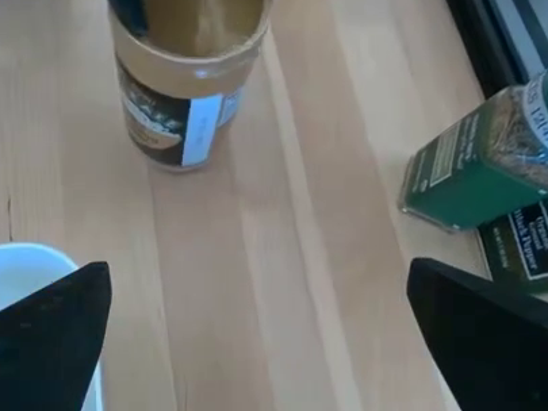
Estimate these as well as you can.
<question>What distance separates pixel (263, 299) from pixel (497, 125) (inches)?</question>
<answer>5.5 inches</answer>
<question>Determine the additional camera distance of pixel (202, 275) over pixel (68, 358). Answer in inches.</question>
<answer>Pixel (202, 275) is farther by 6.1 inches.</answer>
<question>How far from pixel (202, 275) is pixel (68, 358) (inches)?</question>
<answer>Approximately 6.2 inches.</answer>
